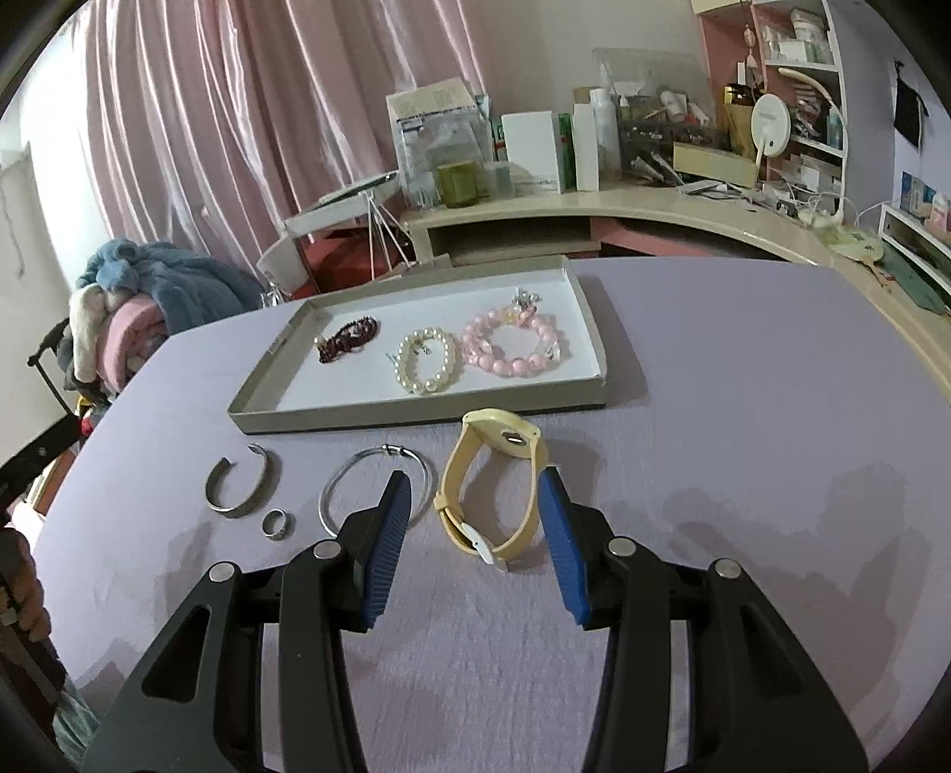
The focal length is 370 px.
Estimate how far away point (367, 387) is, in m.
0.290
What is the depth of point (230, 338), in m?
0.449
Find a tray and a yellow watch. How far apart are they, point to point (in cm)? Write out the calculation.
Tray: at (292, 393), depth ≈ 30.7 cm
Yellow watch: at (493, 427), depth ≈ 19.3 cm
Gap in the image plane ≈ 17.8 cm
Depth gap = 30.7 − 19.3 = 11.4 cm
Total distance = √(gap in the image plane² + depth gap²) = √(17.8² + 11.4²) = 21.1 cm
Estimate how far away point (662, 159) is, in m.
0.691
